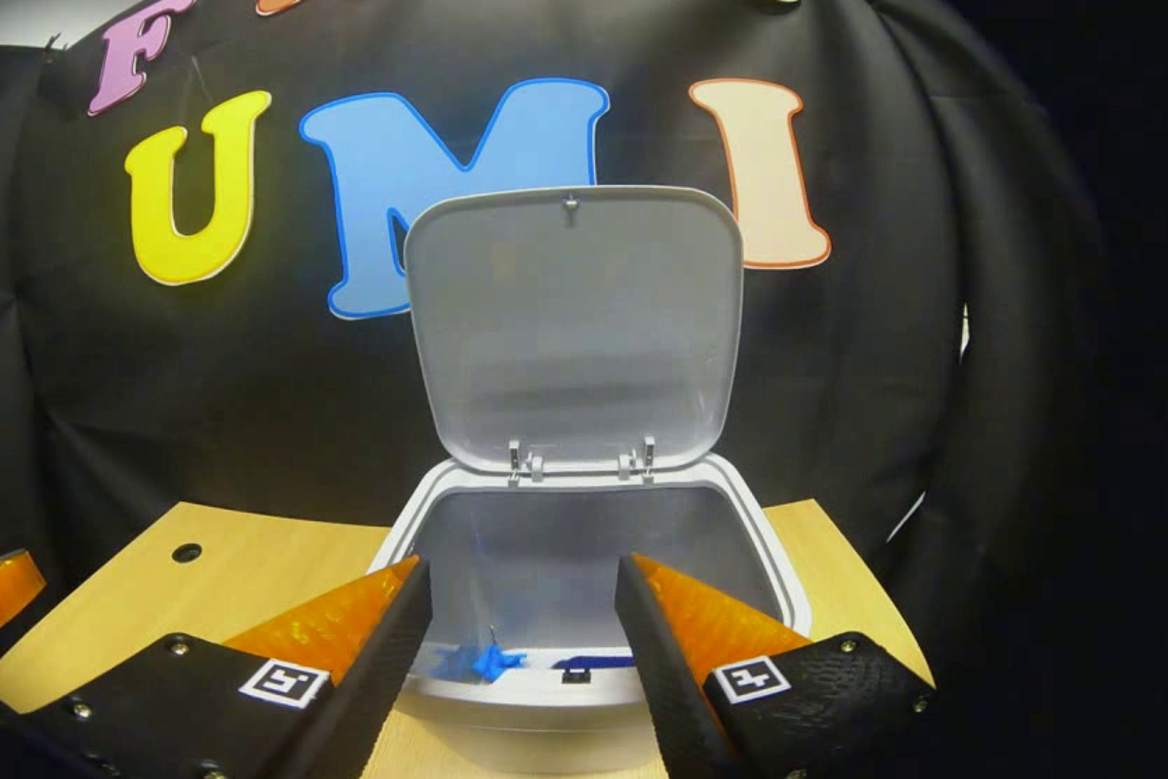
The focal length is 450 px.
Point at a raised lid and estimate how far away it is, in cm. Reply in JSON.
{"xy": [572, 324], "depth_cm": 25.7}
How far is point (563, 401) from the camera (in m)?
0.285
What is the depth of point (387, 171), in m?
0.452
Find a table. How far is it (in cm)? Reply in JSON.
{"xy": [258, 562], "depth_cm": 50.0}
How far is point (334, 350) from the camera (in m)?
0.516
